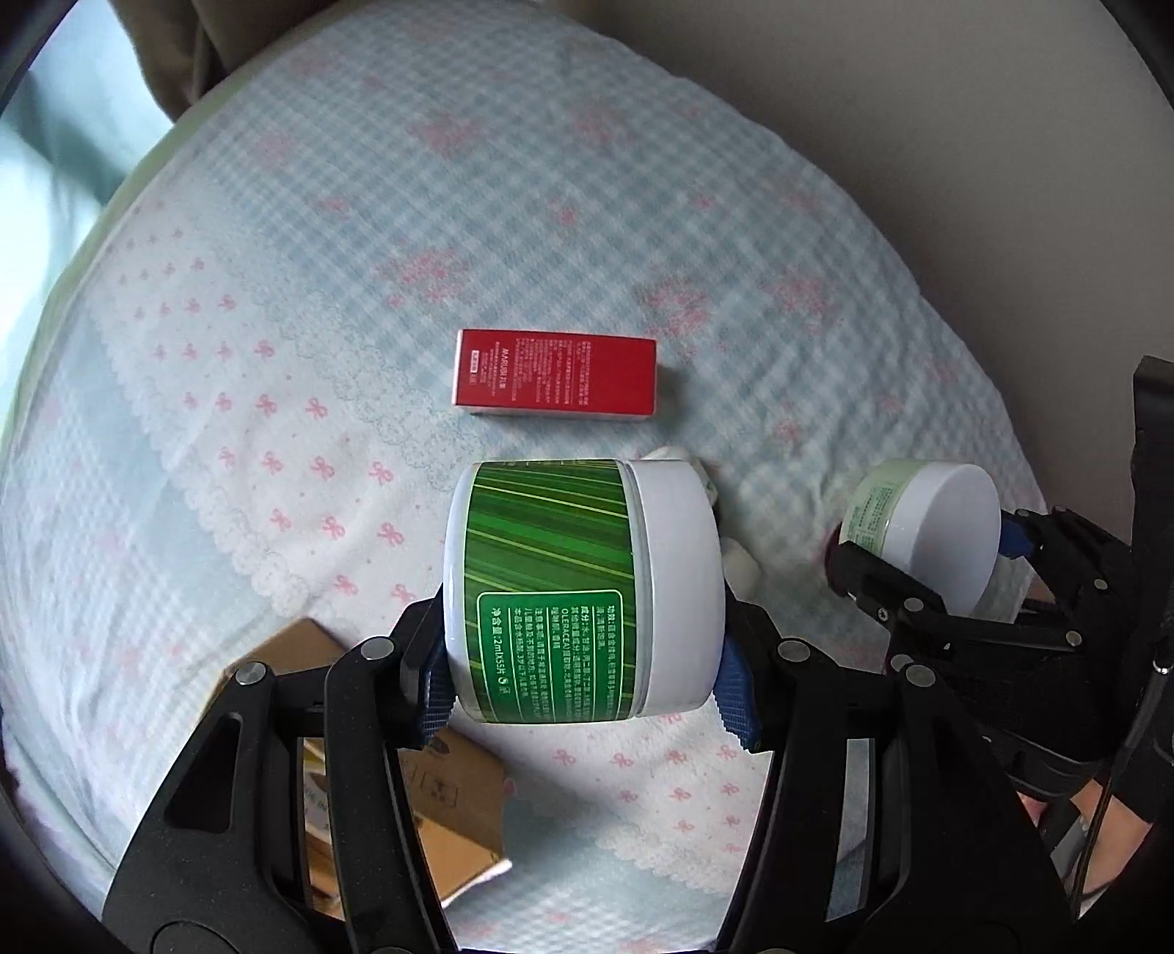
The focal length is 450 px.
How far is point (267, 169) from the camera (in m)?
0.245
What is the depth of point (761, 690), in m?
0.070
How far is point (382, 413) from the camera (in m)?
0.253
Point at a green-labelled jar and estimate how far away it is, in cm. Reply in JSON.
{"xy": [579, 587], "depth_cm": 8.3}
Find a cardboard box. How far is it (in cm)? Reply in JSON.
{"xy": [439, 792], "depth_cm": 17.9}
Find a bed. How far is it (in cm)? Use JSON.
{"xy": [660, 219], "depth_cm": 27.4}
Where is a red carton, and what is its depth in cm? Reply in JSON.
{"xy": [557, 374], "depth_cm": 22.7}
